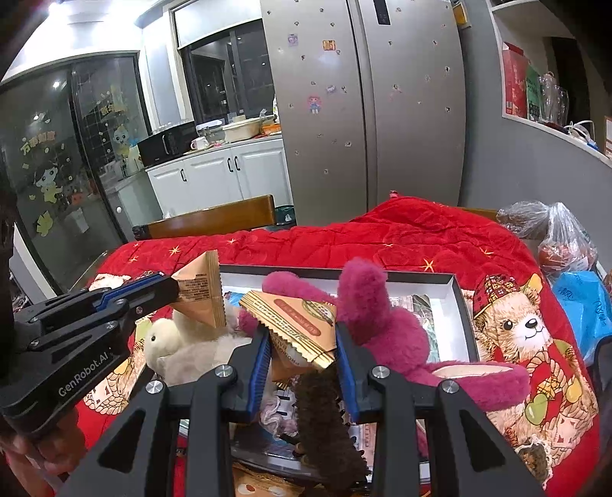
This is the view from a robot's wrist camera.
**Question:** What's the camera depth reading for the cream plush duck at x=172, y=342?
**Answer:** Roughly 17.6 cm.

**Question:** depth from camera for the magenta plush toy at x=386, y=333
**Answer:** Roughly 13.6 cm.

**Question:** How long would a straight line from the cream plush duck at x=172, y=342 to the orange-gold snack packet at x=297, y=323 be?
**Answer:** Roughly 13.8 cm.

**Question:** The orange-gold snack packet at x=297, y=323 is less than 24 cm from camera, true? True or false?
**Answer:** True.

**Question:** Tell me if the surface at x=209, y=146 is nearer to the camera than 80 cm. True or false?
**Answer:** False.

**Question:** Find the depth of the surface at x=402, y=219.
**Answer:** Roughly 37.5 cm.

**Question:** Depth estimate for the box at x=457, y=302, please.
**Answer:** Roughly 21.0 cm.

**Question:** depth from camera for the surface at x=328, y=93
**Answer:** Roughly 82.6 cm.

